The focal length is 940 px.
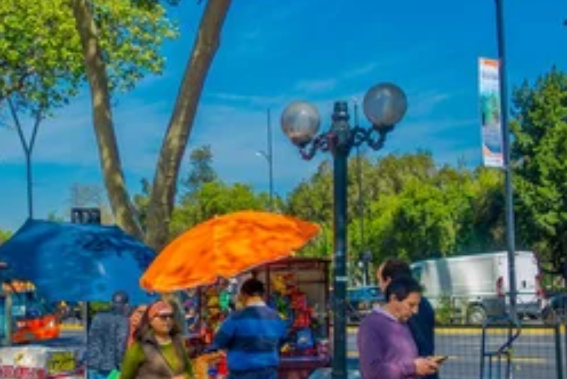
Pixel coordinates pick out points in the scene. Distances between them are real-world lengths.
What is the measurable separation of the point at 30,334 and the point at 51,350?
17.5 feet

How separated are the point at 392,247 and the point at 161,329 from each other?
167 feet

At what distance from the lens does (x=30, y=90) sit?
84.8 feet

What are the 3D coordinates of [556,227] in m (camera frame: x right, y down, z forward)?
(11.53, 1.63, 40.55)

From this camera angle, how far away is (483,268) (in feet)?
128

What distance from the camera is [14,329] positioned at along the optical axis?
17160mm

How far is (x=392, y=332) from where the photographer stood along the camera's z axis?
5929 millimetres

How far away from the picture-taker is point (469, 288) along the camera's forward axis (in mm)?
39082

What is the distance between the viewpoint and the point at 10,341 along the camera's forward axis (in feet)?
54.6

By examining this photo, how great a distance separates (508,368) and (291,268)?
4058mm

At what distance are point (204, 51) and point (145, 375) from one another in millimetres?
4846

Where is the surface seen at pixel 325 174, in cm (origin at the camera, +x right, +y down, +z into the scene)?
(286, -99, 6495)

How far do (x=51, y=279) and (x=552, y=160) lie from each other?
106 ft

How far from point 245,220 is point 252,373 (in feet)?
7.27

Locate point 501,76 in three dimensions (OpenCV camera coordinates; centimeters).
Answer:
(514, -266, 2271)

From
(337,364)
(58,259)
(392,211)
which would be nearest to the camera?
(337,364)

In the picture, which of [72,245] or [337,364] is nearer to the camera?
[337,364]

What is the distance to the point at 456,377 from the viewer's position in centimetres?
1106

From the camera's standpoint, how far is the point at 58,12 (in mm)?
23568

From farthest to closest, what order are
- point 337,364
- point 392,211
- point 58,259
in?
point 392,211
point 58,259
point 337,364

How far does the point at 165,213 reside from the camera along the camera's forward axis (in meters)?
11.3

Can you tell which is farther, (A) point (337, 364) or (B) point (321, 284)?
(B) point (321, 284)

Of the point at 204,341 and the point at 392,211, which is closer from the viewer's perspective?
the point at 204,341
